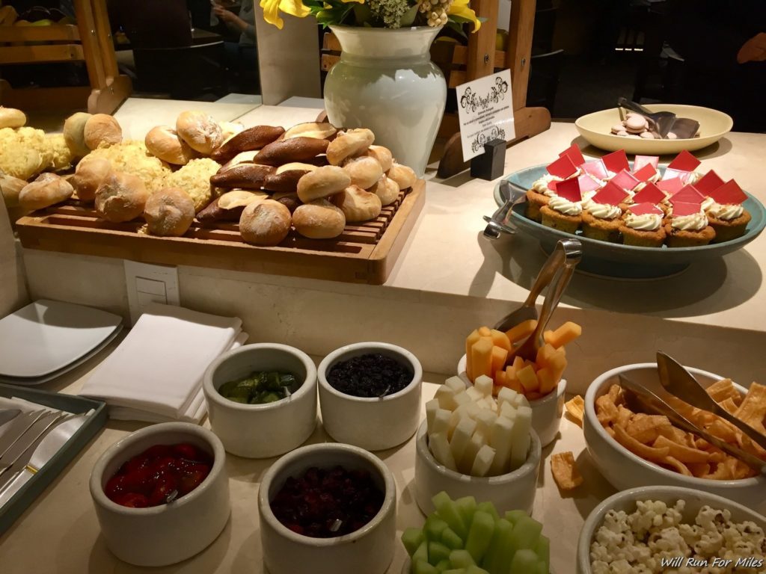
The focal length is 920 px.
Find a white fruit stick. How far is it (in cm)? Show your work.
Location: (521, 437)
Opposite edges: (515, 469), (524, 406)
Span in pixels = √((524 - 515)² + (469 - 406)²) = 64 px
Physical span ≈ 6.1 cm
Distance = focal length × physical span / span in pixels = 920 × 6.1 / 64 = 87.7 cm
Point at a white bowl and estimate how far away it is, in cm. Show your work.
Location: (167, 519)
Opposite edges: (129, 562), (203, 428)
Span in pixels = √((203 - 129)² + (562 - 428)²) = 153 px
Physical span ≈ 14.6 cm
Distance = focal length × physical span / span in pixels = 920 × 14.6 / 153 = 87.8 cm
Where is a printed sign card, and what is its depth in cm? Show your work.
Location: (485, 113)
Opposite edges: (472, 158), (498, 72)
Span in pixels = √((498 - 472)² + (158 - 72)²) = 90 px
Physical span ≈ 13.9 cm
Distance = focal length × physical span / span in pixels = 920 × 13.9 / 90 = 142.1 cm
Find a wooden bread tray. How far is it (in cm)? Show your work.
Location: (227, 244)
Opposite edges: (19, 238), (399, 247)
Span in pixels = √((399 - 19)² + (247 - 238)²) = 380 px
Physical span ≈ 46.8 cm
Distance = focal length × physical span / span in pixels = 920 × 46.8 / 380 = 113.3 cm
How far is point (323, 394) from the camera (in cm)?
99.5
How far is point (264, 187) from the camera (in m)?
1.16
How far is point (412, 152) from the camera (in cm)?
135.7
